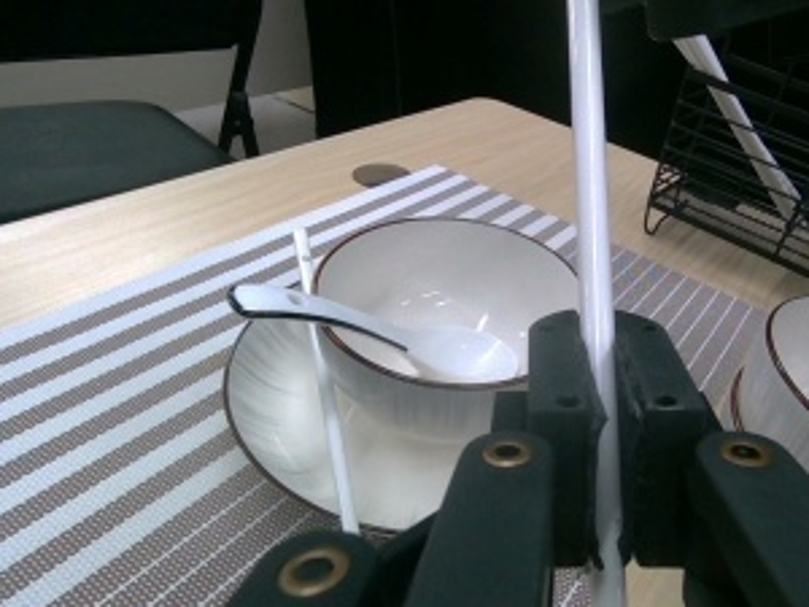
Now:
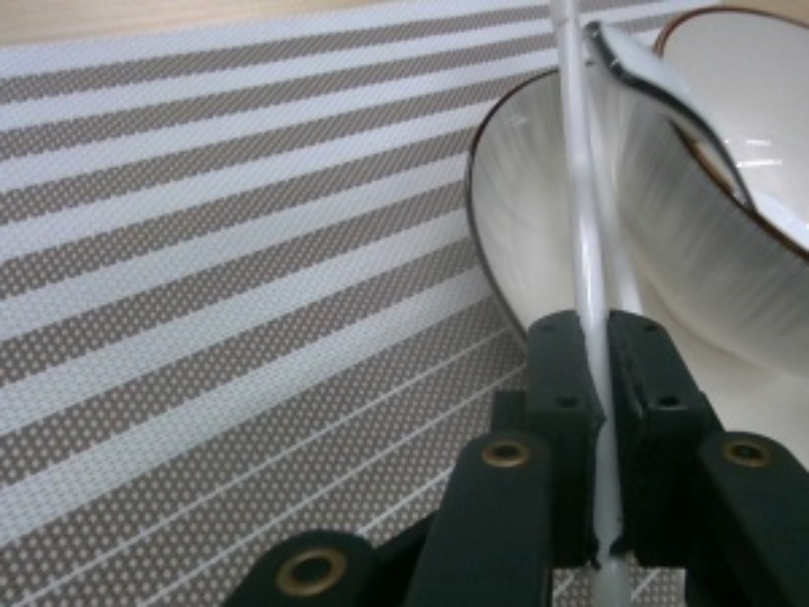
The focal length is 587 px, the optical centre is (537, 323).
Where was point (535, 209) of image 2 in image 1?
[295, 379]
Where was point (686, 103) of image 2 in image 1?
[297, 313]
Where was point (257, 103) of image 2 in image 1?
[84, 362]
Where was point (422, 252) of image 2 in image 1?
[215, 431]
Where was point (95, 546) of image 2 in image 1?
out of view
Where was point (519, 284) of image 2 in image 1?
[277, 434]
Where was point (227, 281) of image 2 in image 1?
[65, 491]
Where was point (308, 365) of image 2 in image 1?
[129, 530]
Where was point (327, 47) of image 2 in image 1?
[138, 305]
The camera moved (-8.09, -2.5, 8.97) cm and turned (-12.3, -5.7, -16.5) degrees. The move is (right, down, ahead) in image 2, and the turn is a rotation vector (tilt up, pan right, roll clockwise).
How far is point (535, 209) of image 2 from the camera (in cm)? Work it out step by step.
Same point in image 1: (295, 379)
Lens distortion: small
With the camera's turn undone = (295, 379) rotated by (12.3, 5.7, 16.5) degrees = (369, 193)
Disparity in x = 369 - 535 = -166 px
Pixels from centre = 369 - 537 = -168 px
Depth = (focal length * move right - pixels from centre * move ahead) / disparity = (587 * (-8.09) - (-168) * 8.97) / (-166) = (-4748.83 - (-1506.96)) / (-166) = -3241.87 / (-166) = 19.5 cm
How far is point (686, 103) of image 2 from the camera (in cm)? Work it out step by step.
Same point in image 1: (297, 313)
Lens distortion: small
With the camera's turn undone = (297, 313) rotated by (12.3, 5.7, 16.5) degrees = (385, 128)
Disparity in x = 385 - 686 = -301 px
Pixels from centre = 385 - 537 = -152 px
Depth = (focal length * move right - pixels from centre * move ahead) / disparity = (587 * (-8.09) - (-152) * 8.97) / (-301) = (-4748.83 - (-1363.44)) / (-301) = -3385.39 / (-301) = 11.2 cm
